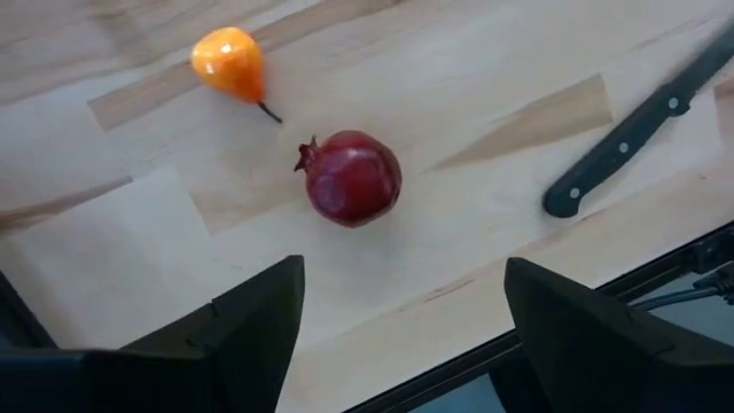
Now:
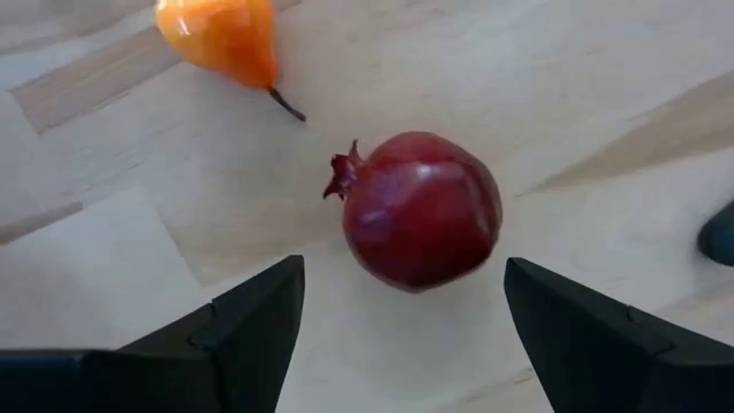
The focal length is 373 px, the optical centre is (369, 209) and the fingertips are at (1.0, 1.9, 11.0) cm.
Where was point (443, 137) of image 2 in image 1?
[367, 133]
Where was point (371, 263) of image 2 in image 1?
[322, 209]
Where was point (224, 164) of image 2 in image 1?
[229, 151]
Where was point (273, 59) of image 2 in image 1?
[262, 84]
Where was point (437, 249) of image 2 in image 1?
[360, 199]
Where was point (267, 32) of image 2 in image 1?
[259, 69]
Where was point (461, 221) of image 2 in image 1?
[373, 183]
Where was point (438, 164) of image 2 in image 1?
[362, 150]
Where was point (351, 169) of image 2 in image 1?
[311, 153]
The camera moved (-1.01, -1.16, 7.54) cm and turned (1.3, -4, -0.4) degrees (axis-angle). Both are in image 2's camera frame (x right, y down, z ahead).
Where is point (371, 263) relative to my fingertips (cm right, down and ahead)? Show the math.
Same point in image 1: (322, 209)
Lens distortion: small
With the camera's turn undone = (322, 209) rotated by (-1.3, 4, 0.4) degrees = (348, 217)
Parallax in y = 217 − 263 = -46 px
Pixels from centre = 217 − 209 = 8 px
Depth = (focal length × move down − pixels from centre × move ahead) ÷ parallax = (373 × (-1.16) − 8 × 7.54) ÷ (-46) = (-432.68 − 60.32) ÷ (-46) = -493 ÷ (-46) = 10.7 cm
Right of the camera = (x − centre x) × depth ÷ focal length = (371 − 369) × 10.7 ÷ 373 = 0.1 cm
Down from the camera = (y − centre y) × depth ÷ focal length = (263 − 209) × 10.7 ÷ 373 = 1.5 cm
From the fingertips = (right, down, depth) − fingertips = (0.1, 1.5, 10.7) − (1.0, 1.9, 11.0) = (-0.9, -0.4, -0.3) cm
Is that point where the fingertips would close? yes
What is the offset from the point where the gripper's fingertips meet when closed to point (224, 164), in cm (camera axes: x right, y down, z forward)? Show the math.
Same point in image 1: (229, 151)
Lens distortion: small
With the camera's turn undone = (229, 151) rotated by (-1.3, 4, 0.4) degrees = (259, 160)
Parallax in x = 259 − 224 = 35 px
Pixels from centre = 259 − 369 = -110 px
Depth = (focal length × move right − pixels from centre × move ahead) ÷ parallax = (373 × (-1.01) − (-110) × 7.54) ÷ 35 = (-376.73 − (-829.4)) ÷ 35 = 452.67 ÷ 35 = 12.9 cm
Right of the camera = (x − centre x) × depth ÷ focal length = (224 − 369) × 12.9 ÷ 373 = -5.0 cm
Down from the camera = (y − centre y) × depth ÷ focal length = (164 − 209) × 12.9 ÷ 373 = -1.6 cm
From the fingertips = (right, down, depth) − fingertips = (-5.0, -1.6, 12.9) − (1.0, 1.9, 11.0) = (-6.0, -3.5, 1.9) cm
Is that point where the fingertips would close? no
